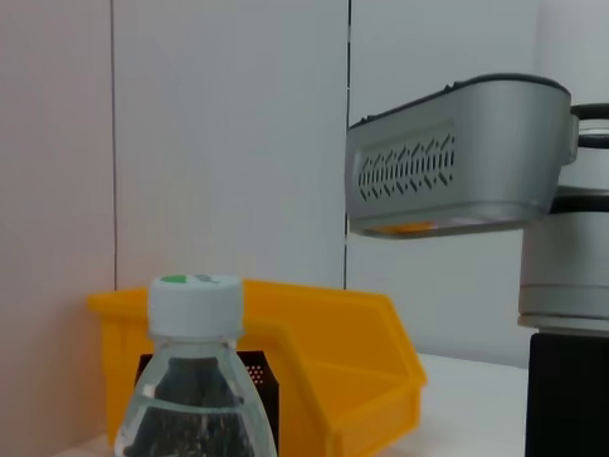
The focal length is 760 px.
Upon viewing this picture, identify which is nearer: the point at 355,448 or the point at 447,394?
the point at 355,448

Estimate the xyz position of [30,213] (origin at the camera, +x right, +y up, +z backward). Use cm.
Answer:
(-19.6, 1.1, -55.3)

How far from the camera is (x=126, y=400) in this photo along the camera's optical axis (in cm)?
56.8

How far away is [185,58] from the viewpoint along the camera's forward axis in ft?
2.287

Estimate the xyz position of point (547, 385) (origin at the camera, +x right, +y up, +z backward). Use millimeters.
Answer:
(103, -66, -324)

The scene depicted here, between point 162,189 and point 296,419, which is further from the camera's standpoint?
point 162,189

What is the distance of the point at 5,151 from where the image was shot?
0.533 m

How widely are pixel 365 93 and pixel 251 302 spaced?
1.321ft

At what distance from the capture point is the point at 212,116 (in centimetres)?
73.4

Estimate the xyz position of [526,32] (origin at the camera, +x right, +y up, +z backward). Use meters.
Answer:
(0.247, 0.219, -0.860)

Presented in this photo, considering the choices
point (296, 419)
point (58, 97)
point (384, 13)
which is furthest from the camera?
point (384, 13)

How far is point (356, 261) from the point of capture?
3.187ft

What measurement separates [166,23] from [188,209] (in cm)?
16.5

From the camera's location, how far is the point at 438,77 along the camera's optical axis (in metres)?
0.910

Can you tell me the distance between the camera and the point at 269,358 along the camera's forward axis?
19.09 inches

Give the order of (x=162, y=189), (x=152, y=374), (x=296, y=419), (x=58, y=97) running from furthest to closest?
(x=162, y=189), (x=58, y=97), (x=296, y=419), (x=152, y=374)

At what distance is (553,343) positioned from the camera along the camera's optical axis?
0.323m

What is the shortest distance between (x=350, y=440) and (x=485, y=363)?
418 millimetres

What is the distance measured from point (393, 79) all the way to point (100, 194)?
45.0 centimetres

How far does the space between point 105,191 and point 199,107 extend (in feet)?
0.475

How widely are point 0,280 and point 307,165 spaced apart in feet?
1.428

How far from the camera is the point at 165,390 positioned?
0.819ft

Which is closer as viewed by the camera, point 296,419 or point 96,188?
point 296,419
